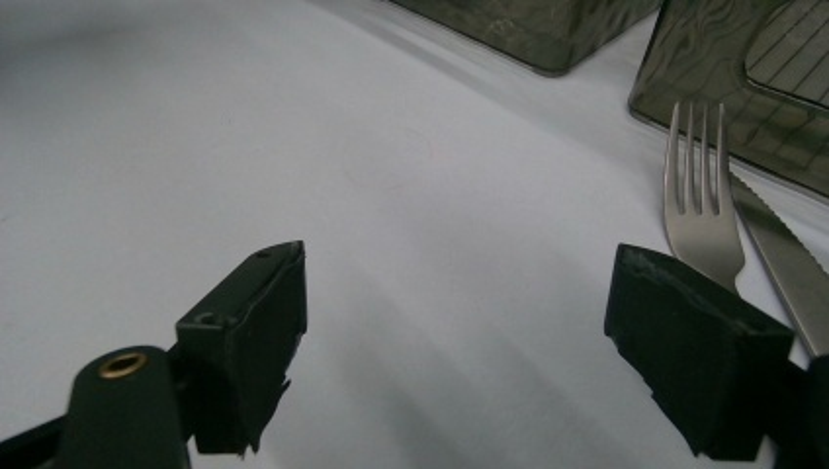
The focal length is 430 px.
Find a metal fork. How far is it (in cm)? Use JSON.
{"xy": [700, 217], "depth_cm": 15.0}
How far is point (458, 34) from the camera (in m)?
0.240
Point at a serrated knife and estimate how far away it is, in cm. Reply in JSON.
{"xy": [798, 276], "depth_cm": 13.3}
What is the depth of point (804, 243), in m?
0.142
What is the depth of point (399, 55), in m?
0.232
